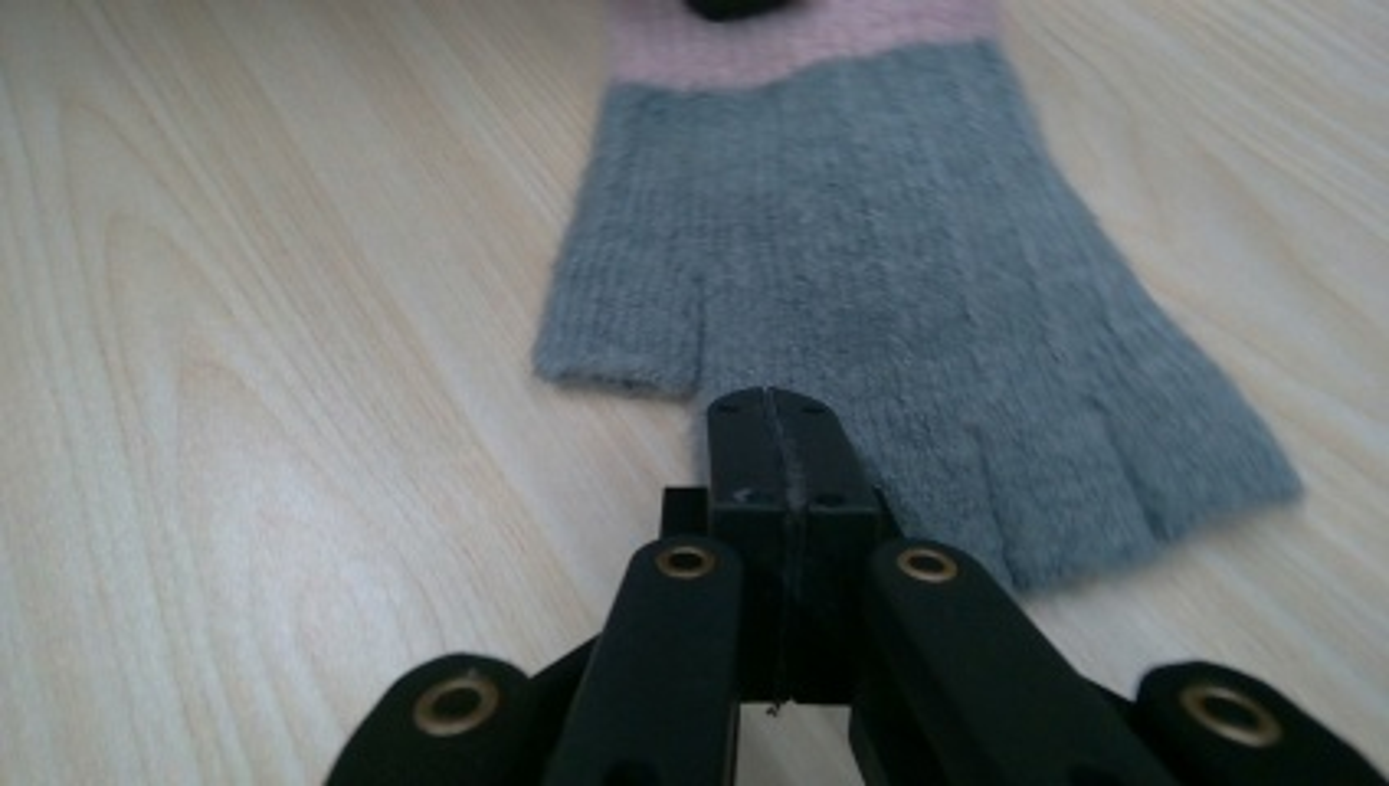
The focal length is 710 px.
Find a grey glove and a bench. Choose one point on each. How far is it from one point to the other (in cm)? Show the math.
Grey glove: at (915, 309), depth ≈ 11.2 cm
Bench: at (280, 358), depth ≈ 13.2 cm
Offset across the image ≈ 11.2 cm
Depth offset = 13.2 − 11.2 = 2.0 cm
Distance = √(offset across the image² + depth offset²) = √(11.2² + 2.0²) = 11.4 cm
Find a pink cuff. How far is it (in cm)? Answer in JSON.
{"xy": [804, 40], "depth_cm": 16.1}
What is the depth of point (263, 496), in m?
0.121
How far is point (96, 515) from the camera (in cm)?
12.0
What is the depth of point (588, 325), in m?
0.132
